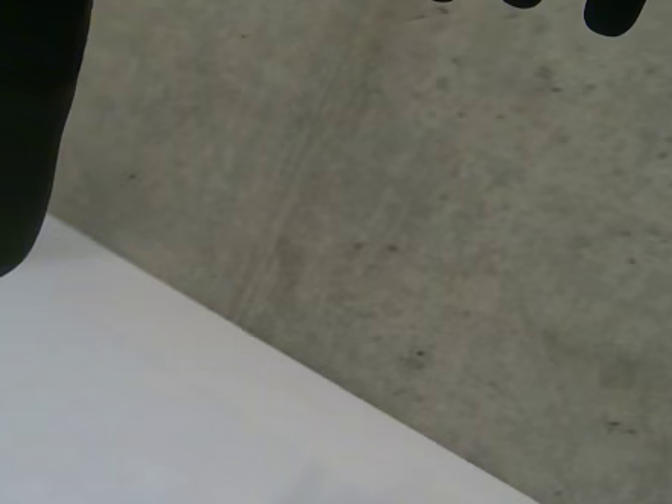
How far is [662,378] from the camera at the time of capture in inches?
23.32

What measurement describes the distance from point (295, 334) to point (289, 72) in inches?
12.10

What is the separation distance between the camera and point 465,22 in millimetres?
625

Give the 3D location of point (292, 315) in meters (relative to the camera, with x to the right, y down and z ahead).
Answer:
(-0.050, 0.073, 0.707)

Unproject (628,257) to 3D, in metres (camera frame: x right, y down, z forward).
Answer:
(0.290, 0.005, 0.593)

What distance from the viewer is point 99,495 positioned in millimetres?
370

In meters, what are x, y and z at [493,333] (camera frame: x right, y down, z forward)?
(0.166, 0.085, 0.638)

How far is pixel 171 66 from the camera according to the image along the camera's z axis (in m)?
0.737

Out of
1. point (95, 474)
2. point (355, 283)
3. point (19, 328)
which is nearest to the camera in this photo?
point (95, 474)

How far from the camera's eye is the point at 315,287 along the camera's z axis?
2.284 feet

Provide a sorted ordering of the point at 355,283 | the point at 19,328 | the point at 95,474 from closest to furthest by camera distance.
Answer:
the point at 95,474 < the point at 19,328 < the point at 355,283

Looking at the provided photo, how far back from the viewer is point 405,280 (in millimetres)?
664

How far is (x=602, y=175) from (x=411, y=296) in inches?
9.19

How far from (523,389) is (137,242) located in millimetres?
493

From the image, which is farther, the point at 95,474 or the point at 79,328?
the point at 79,328

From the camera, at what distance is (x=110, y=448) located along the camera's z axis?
1.355 feet

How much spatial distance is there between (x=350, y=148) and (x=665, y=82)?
0.325 meters

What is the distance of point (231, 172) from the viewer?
720mm

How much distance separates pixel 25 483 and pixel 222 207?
419mm

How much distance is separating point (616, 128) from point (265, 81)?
388mm

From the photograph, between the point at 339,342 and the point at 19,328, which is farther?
the point at 339,342

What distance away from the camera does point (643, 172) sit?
0.583 metres

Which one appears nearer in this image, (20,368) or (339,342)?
(20,368)
